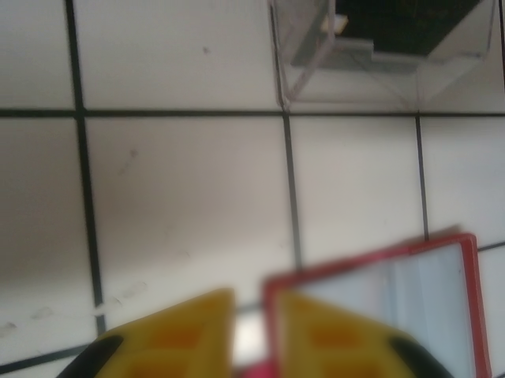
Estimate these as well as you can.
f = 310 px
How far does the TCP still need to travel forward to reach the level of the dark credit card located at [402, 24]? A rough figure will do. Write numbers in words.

one hundred ten millimetres

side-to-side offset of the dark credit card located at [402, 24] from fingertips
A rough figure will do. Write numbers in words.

right seventy-five millimetres

